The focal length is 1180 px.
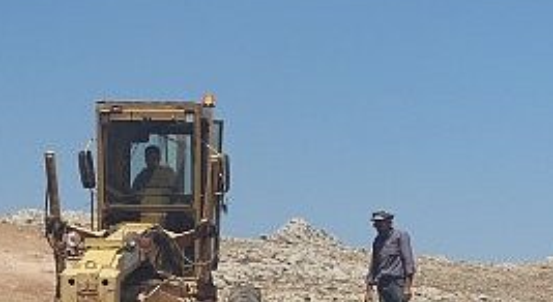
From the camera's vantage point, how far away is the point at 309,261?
3307 centimetres

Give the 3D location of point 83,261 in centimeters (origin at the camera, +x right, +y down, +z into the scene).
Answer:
(-191, 110, 1162)

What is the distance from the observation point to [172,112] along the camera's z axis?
1414cm

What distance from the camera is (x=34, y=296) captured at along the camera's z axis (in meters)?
24.8

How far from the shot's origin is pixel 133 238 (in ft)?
41.3

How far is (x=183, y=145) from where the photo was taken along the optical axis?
14.2m

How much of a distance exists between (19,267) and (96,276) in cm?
1671

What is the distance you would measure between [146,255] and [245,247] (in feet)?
76.2

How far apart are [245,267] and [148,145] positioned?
16747mm

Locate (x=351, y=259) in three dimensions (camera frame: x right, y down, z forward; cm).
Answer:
(226, 332, 3620)

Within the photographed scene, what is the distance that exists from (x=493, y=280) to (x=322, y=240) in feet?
21.0

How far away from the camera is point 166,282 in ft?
42.1

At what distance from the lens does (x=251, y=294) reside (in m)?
16.3

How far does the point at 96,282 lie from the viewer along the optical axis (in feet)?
36.7

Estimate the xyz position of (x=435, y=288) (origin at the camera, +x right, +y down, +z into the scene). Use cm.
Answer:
(413, 359, 3105)

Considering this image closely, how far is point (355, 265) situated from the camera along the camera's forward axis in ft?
111

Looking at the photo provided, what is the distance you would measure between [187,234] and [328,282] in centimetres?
1577
